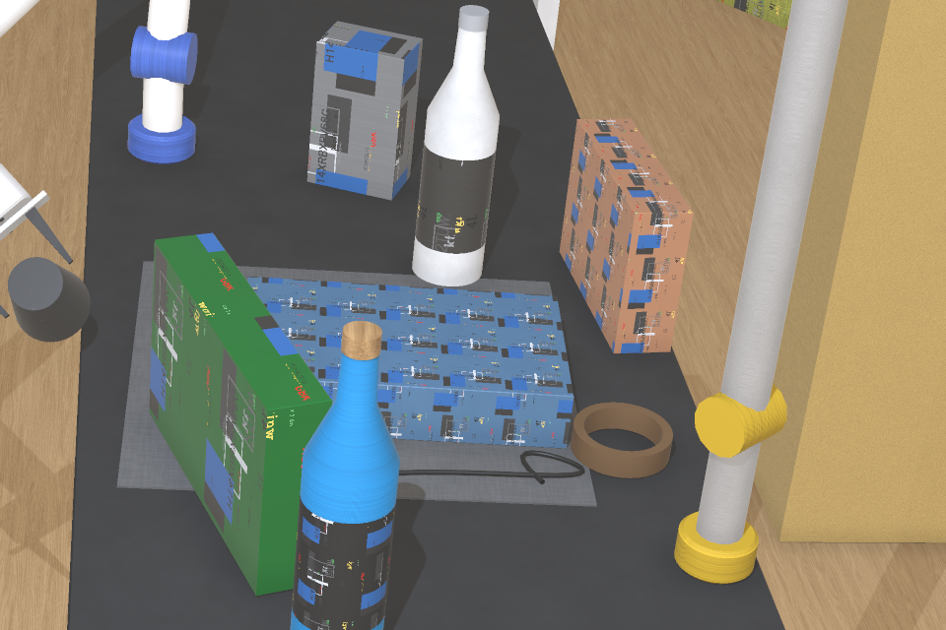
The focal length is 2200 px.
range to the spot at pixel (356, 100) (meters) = 2.47
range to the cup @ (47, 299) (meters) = 2.04
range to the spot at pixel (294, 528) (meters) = 1.83
